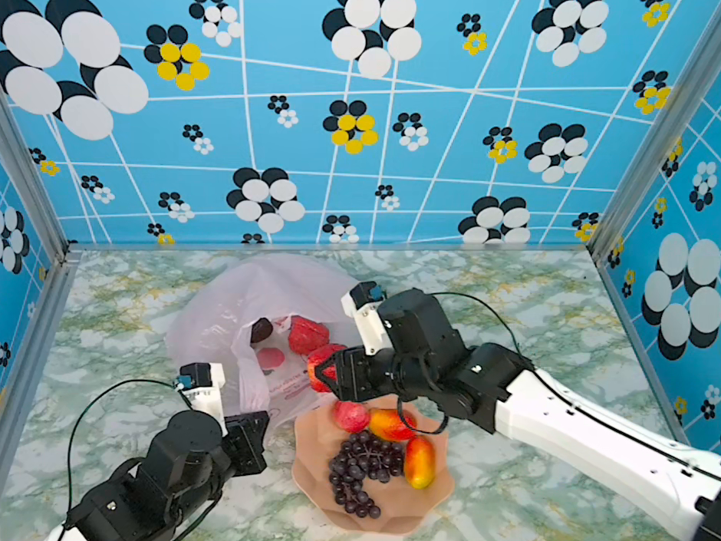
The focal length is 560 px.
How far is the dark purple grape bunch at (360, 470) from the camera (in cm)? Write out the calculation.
Real size ≈ 9.3 cm
Edges: (334, 457), (385, 482)
Size in pixels = √((385 − 334)² + (482 − 457)²) = 57 px
Distance from the camera = focal length × real size ÷ size in pixels = 560 × 9.3 ÷ 57 = 91.4 cm
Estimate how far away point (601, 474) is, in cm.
49.9
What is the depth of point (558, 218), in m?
1.21
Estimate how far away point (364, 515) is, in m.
0.83
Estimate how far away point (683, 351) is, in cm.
100.8
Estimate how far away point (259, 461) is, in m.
0.66
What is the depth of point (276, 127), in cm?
104.9
